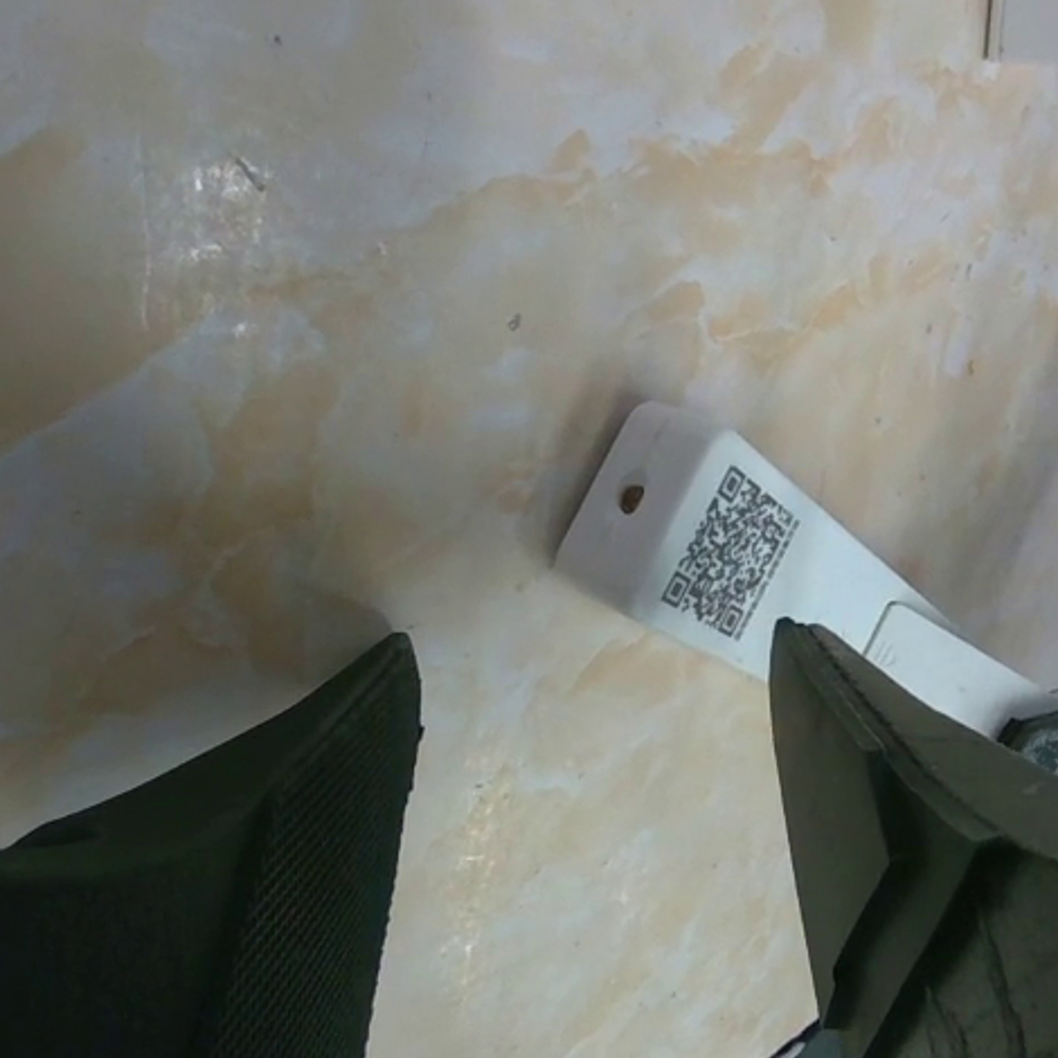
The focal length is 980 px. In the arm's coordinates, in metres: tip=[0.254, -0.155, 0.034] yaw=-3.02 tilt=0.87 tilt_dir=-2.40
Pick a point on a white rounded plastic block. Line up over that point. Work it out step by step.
White rounded plastic block: at (705, 545)
Where the gripper would land: (509, 597)
Error right in the image ≈ 0.024 m
Error up in the image ≈ 0.009 m
Image right, in the arm's axes = (cos(yaw), sin(yaw)) = (cos(-3.02), sin(-3.02)) = (-0.993, -0.121)
Image up, in the arm's axes = (-sin(yaw), cos(yaw)) = (0.121, -0.993)
Move = error right * image right + error up * image up = 0.024 * (-0.993, -0.121) + 0.009 * (0.121, -0.993) = (-0.023, -0.012) m
Goal = tip + move = (0.254, -0.155) + (-0.023, -0.012) = (0.231, -0.167) m
Length of the move = sqrt((-0.023)^2 + (-0.012)^2) = 0.026 m
Lined up to begin with (within 0.02 m)? 0.026 >= 0.02, so no
